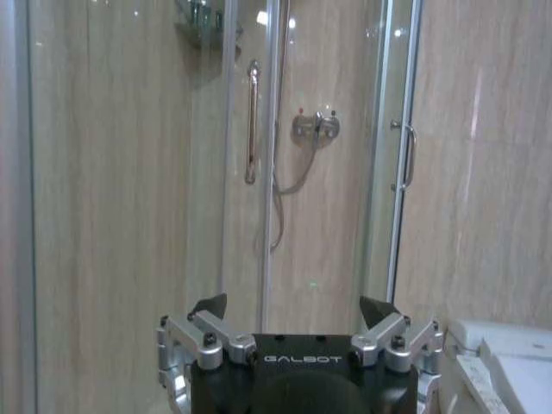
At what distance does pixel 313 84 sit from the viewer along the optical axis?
1.240 meters

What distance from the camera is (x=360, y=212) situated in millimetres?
1243

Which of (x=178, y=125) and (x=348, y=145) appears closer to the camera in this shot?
(x=178, y=125)

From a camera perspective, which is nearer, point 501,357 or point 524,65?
point 501,357

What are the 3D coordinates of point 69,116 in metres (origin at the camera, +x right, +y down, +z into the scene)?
(-0.383, -0.131, 0.519)

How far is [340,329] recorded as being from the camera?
1273mm

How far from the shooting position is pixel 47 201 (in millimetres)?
502

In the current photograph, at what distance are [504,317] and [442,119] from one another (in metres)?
0.721

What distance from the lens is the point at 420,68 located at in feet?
3.869

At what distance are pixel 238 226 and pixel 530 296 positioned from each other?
4.650ft

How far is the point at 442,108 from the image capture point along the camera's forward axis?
1212 millimetres

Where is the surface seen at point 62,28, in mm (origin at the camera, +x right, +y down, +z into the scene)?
(-383, -244, 504)

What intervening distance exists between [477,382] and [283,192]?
0.877 meters

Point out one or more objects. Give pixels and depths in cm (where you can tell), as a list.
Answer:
- mixer tap [316,126]: 124.6 cm
- glass shower door [250,172]

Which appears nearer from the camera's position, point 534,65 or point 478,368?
point 478,368

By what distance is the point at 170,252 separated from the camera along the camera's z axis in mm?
1089

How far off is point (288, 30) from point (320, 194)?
21.65 inches

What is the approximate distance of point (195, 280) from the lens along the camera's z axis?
1.268 meters
